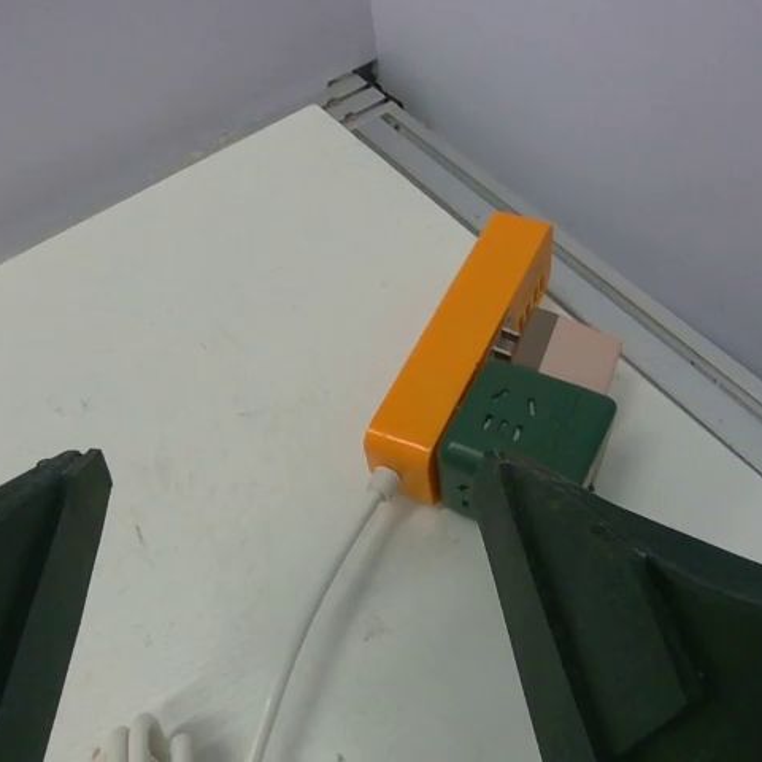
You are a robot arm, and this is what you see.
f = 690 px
Q: Looking through the wrist camera, on which side of the gripper would you not find the beige plug at x=572, y=353: left or right?
A: Left
Q: Suppose a robot must pull the beige plug at x=572, y=353, not push it, so it ends up further off-centre in the image. Which side of the beige plug at x=572, y=353 should the gripper hold, right or left?
A: Right
Q: In the image, which direction should the metal rail at x=746, y=416 be nudged to increase its distance from the green plug at x=527, y=426, left or right?
A: Right
Q: In a mirror-image copy of this picture, where would the metal rail at x=746, y=416 be relative to the green plug at x=527, y=426: left or right?
A: Left
